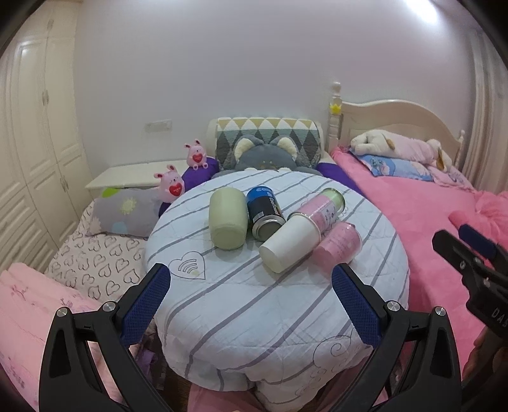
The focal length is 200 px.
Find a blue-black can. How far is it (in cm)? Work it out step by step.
Pixel: (267, 219)
Opposite edges: (249, 218), (279, 205)
Apparent size = √((279 - 249)² + (218 - 205)²) = 33 px
Real size ≈ 6.0 cm
Depth = focal length × real size / apparent size = 200 × 6.0 / 33 = 36.4 cm
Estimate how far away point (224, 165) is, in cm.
117.5
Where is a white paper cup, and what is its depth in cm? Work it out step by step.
Pixel: (298, 235)
Opposite edges: (267, 266), (313, 222)
Apparent size = √((313 - 267)² + (266 - 222)²) = 64 px
Real size ≈ 10.2 cm
Depth = focal length × real size / apparent size = 200 × 10.2 / 64 = 31.9 cm
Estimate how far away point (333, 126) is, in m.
1.210
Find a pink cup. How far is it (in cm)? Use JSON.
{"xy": [341, 245], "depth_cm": 27.5}
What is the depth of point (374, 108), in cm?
108.3
